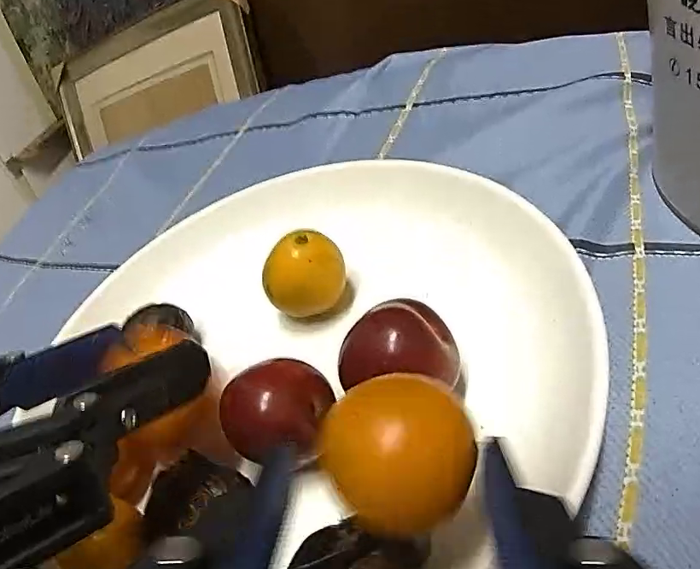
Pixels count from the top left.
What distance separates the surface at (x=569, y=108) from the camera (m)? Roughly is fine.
0.30 m.

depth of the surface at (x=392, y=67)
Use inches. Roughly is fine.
17 in.

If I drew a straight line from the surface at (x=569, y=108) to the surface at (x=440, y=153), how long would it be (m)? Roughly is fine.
0.09 m.

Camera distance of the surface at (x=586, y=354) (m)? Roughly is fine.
0.14 m.

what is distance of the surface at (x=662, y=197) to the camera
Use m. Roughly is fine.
0.22 m.

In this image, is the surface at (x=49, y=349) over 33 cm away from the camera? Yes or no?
No.

